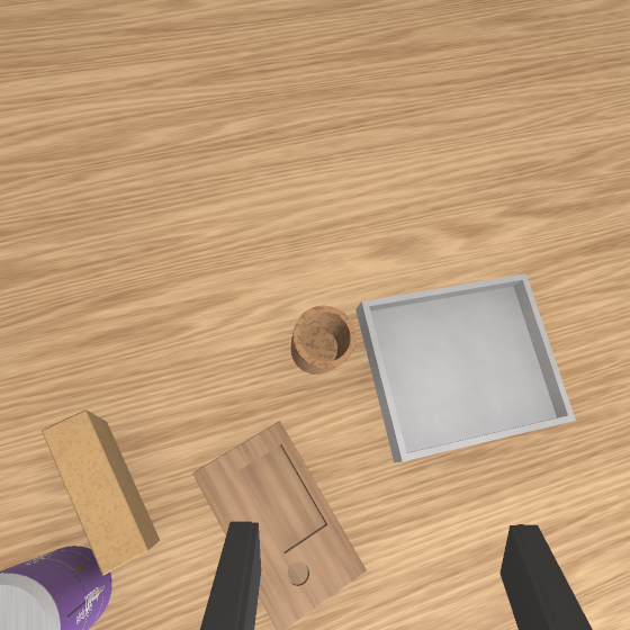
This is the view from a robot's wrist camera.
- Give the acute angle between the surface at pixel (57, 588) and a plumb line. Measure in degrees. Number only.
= 0
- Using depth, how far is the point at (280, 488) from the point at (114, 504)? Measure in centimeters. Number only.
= 12.3
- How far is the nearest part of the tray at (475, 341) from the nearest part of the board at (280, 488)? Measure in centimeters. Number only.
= 6.0
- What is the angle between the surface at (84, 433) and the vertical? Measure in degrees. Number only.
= 90
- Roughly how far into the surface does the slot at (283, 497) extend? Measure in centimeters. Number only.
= 1.0
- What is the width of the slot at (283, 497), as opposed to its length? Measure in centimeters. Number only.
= 3.5
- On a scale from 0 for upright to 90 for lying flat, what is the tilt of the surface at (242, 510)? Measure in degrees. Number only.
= 90
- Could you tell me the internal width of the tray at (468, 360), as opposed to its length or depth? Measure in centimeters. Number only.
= 11.4
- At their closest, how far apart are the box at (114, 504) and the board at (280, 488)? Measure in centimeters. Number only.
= 3.8
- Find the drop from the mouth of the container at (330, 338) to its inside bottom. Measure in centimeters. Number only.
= 3.5
